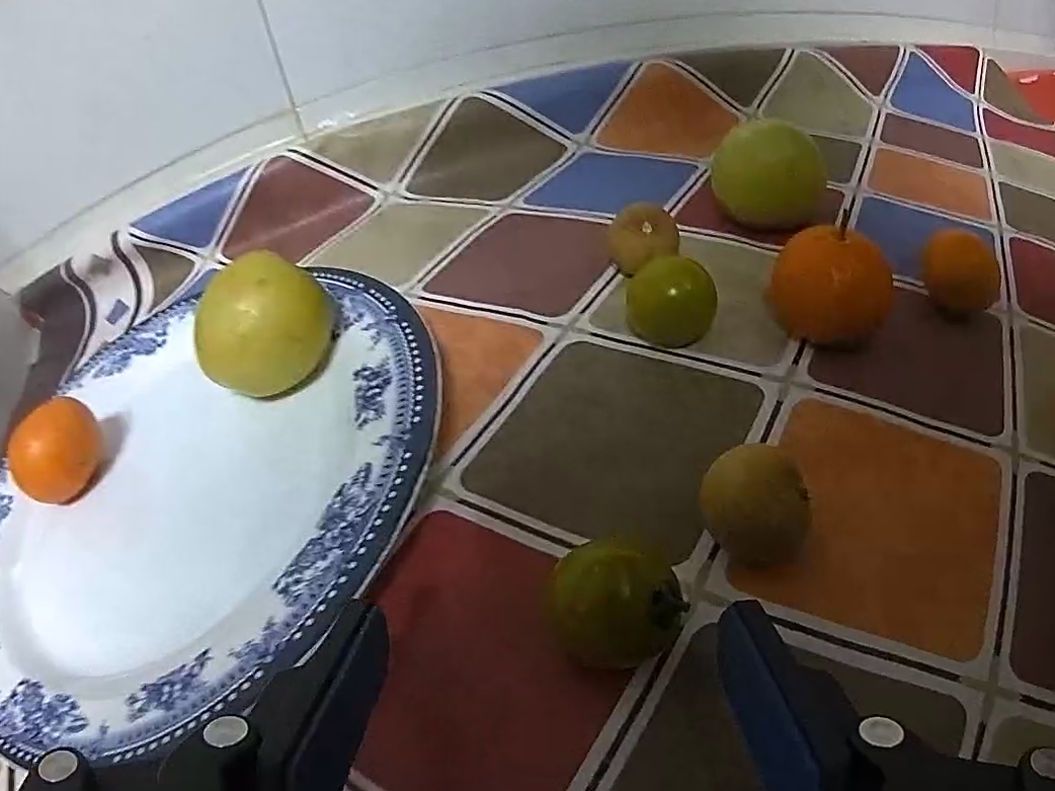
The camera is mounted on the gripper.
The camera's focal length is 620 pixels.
Q: Tell me which is smaller in real life, the large yellow-green fruit at (263, 337) or the small dull-green fruit at (616, 601).
A: small dull-green fruit
Q: How must the brownish-green fruit at (754, 504) translate in the camera frame (left/right, up/down, forward/back) to arrive where the small dull-green fruit at (616, 601) is? I need it in millimetres. Count left and up and forward as positive.
A: 32, -17, -14
Q: Which direction, right or left, would a robot push the small dull-green fruit at (616, 601) to get it to the blue-and-white plate at (378, 462)?
A: left
Q: On the image's horizontal axis, does the brownish-green fruit at (754, 504) fall left or right of the large yellow-green fruit at (263, 337)?
A: right
Q: Is the small dull-green fruit at (616, 601) positioned nearer to the camera than the large yellow-green fruit at (263, 337), or farther away from it? Answer with closer or farther.
A: closer
Q: To get the blue-and-white plate at (378, 462) to the large yellow-green fruit at (263, 337), which way does it have to go in the frame: down or up?
A: up
